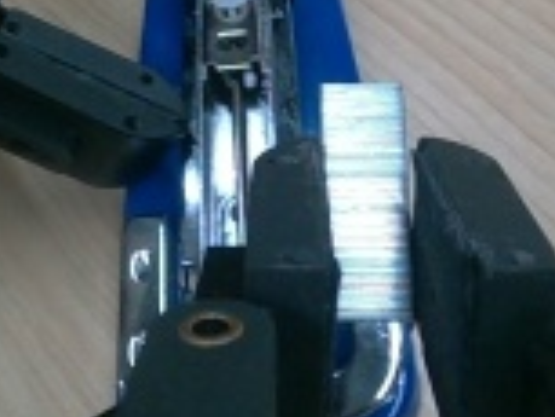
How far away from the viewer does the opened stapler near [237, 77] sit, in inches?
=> The opened stapler near [237, 77] lies at roughly 6.2 in from the camera.
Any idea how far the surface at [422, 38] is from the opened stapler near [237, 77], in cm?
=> Measured in 3D, the distance from the surface at [422, 38] to the opened stapler near [237, 77] is 6.2 cm.
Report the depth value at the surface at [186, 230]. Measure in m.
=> From the lens, the surface at [186, 230] is about 0.155 m away.
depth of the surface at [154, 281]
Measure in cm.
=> The camera sees the surface at [154, 281] at a depth of 15.7 cm.
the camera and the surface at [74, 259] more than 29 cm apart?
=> Nope.
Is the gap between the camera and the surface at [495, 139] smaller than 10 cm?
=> Nope.
